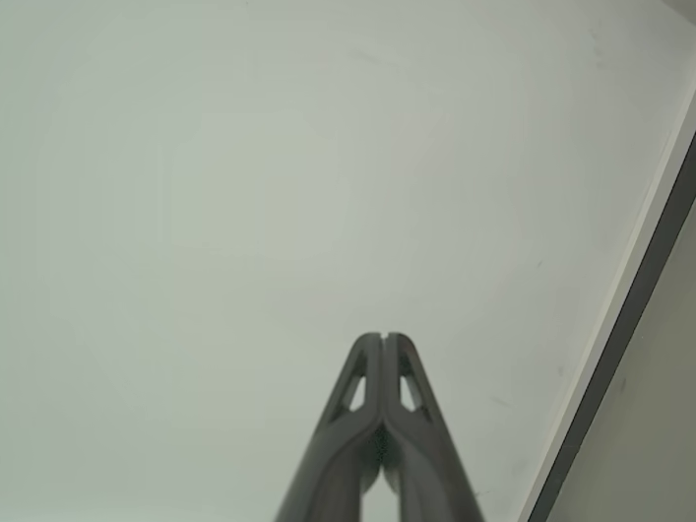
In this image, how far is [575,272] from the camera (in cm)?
70.3

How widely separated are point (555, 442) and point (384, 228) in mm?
549

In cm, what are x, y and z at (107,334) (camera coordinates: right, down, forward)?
(-36.6, 11.3, 75.8)

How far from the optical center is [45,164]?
0.642 m

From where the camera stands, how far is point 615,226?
0.667 m

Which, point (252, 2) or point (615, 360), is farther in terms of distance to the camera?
point (615, 360)

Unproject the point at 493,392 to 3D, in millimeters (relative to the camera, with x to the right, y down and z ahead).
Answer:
(255, 230, 811)

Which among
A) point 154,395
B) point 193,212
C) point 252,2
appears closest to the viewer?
point 252,2

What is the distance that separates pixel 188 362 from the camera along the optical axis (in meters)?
0.783

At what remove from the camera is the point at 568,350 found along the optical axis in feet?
2.523

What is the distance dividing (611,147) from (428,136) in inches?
9.53

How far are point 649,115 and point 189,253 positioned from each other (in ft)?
2.080

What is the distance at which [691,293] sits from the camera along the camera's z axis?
0.633m

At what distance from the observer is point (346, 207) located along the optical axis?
0.662 metres

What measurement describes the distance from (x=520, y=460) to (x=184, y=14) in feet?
2.952

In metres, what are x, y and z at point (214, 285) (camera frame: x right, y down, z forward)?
(-0.193, 0.036, 0.719)

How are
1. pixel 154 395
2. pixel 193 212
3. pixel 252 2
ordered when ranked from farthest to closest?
1. pixel 154 395
2. pixel 193 212
3. pixel 252 2

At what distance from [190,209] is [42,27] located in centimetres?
24.4

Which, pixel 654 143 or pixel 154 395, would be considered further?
pixel 154 395

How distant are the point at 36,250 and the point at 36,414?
32.5 cm

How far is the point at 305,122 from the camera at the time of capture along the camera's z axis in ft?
2.017

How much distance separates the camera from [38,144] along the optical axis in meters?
0.631
